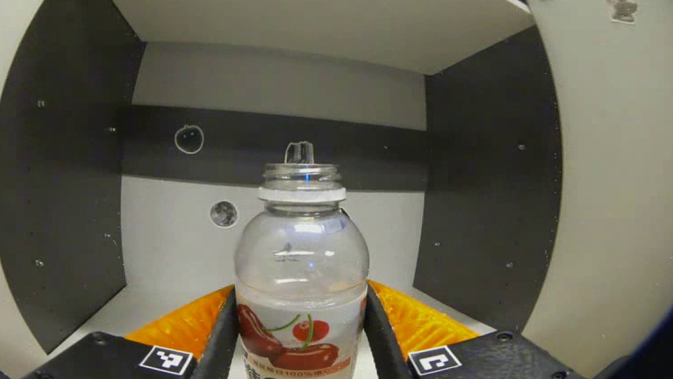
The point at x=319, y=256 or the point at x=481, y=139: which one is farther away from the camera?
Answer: point at x=481, y=139
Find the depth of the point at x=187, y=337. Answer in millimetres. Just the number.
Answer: 92
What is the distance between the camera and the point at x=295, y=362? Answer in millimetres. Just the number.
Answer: 107
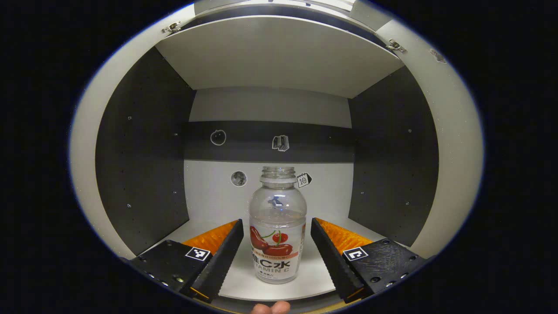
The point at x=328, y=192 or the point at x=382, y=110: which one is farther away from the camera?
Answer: point at x=328, y=192
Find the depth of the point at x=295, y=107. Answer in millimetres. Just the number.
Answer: 346
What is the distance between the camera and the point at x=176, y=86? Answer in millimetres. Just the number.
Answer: 203
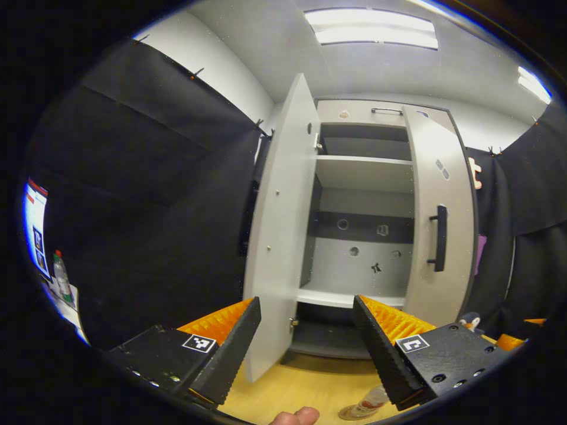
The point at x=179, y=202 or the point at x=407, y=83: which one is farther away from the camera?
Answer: point at x=407, y=83
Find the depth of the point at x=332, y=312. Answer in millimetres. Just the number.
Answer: 628
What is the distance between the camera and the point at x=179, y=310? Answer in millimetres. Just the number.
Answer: 767
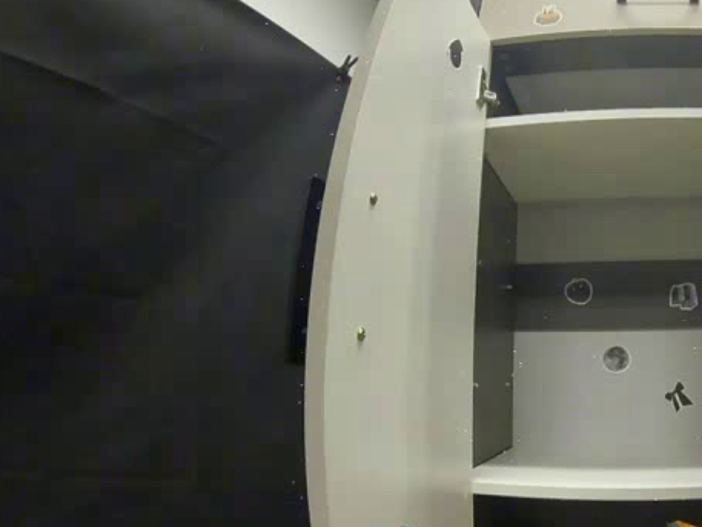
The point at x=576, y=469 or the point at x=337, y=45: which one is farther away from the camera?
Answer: point at x=337, y=45
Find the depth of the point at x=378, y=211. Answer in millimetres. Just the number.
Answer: 306
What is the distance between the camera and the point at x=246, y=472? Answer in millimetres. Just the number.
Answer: 982
